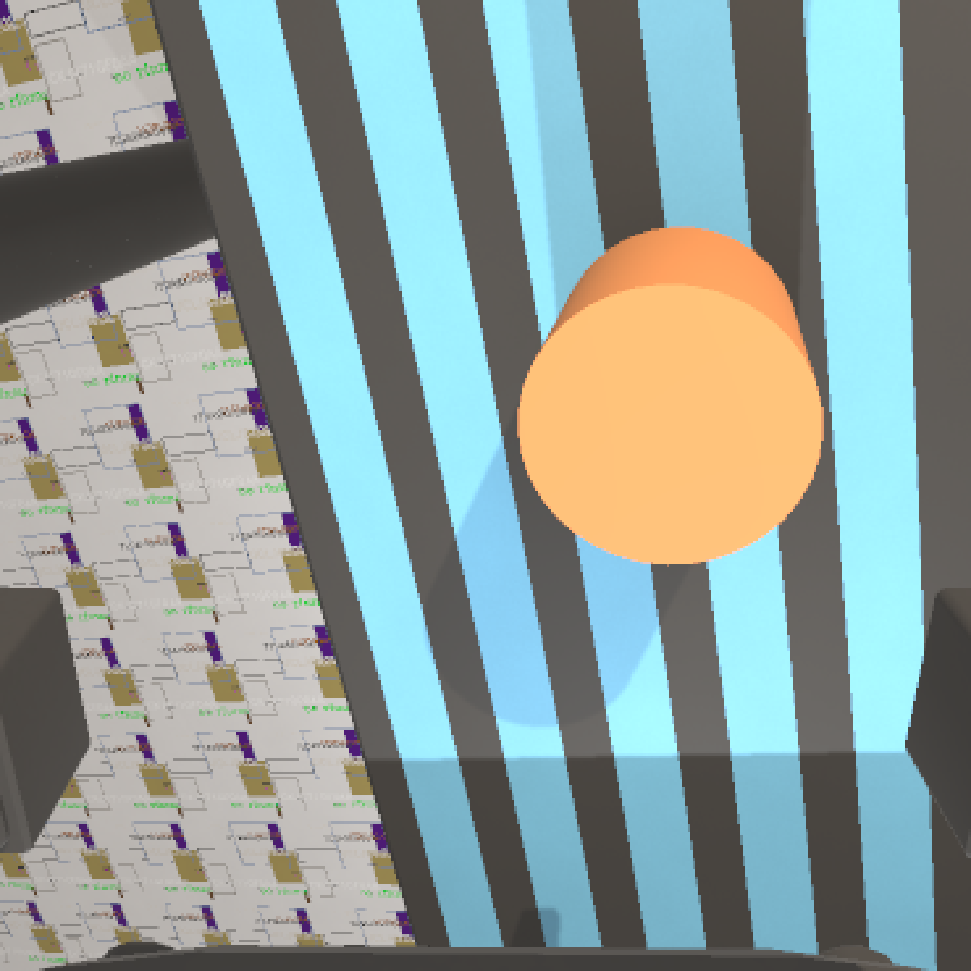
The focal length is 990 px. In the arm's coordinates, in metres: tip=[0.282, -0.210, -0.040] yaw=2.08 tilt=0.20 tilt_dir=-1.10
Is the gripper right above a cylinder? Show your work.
Cylinder: at (673, 400)
Going straight down, the gripper lands at: (566, 459)
Error right in the image ≈ 0.016 m
Error up in the image ≈ 0.010 m
Image right, in the arm's axes = (cos(yaw), sin(yaw)) = (cos(2.08), sin(2.08)) = (-0.487, 0.873)
Image up, in the arm's axes = (-sin(yaw), cos(yaw)) = (-0.873, -0.487)
Move = error right * image right + error up * image up = 0.016 * (-0.487, 0.873) + 0.010 * (-0.873, -0.487) = (-0.017, 0.009) m
Target = tip + move = (0.282, -0.210) + (-0.017, 0.009) = (0.265, -0.201) m
Distance to move = sqrt((-0.017)^2 + 0.009^2) = 0.019 m
Lined up (within 0.02 m)? 0.019 < 0.02, so yes
